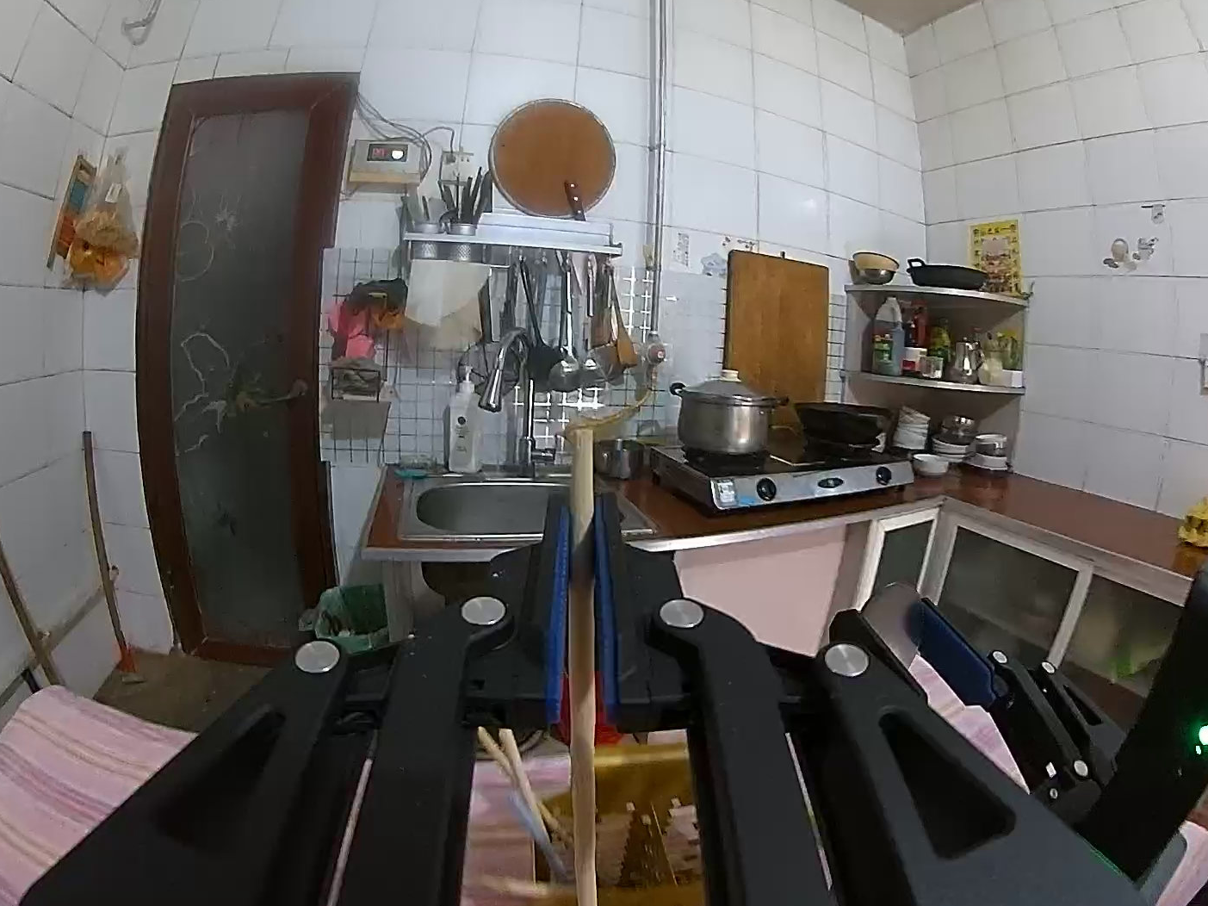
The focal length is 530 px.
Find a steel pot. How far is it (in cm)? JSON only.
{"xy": [726, 418], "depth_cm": 124.5}
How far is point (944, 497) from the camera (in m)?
1.283
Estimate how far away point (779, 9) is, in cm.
165.9
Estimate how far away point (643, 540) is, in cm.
101.9
